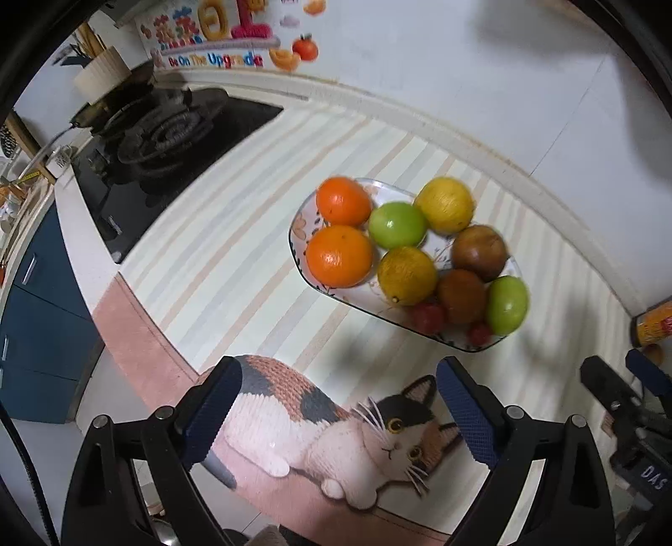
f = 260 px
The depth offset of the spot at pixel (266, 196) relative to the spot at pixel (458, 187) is 91 millimeters.
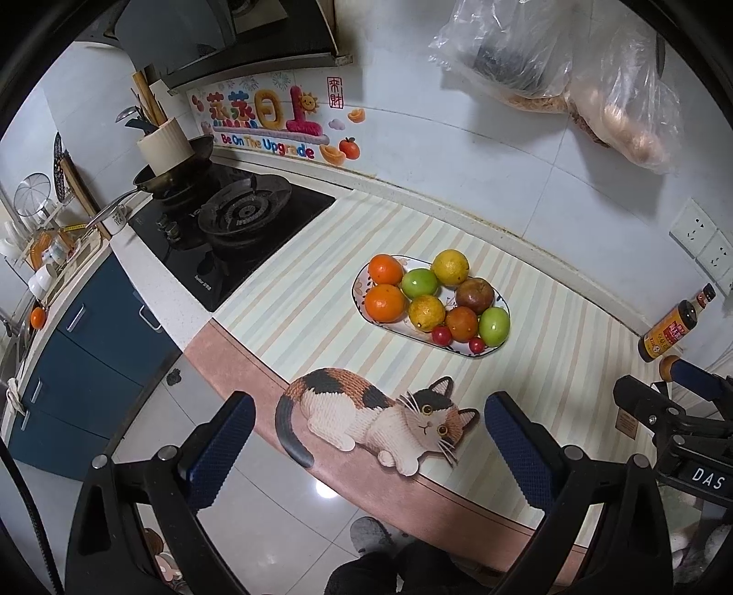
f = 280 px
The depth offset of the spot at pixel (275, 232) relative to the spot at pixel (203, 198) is -114 millimeters.
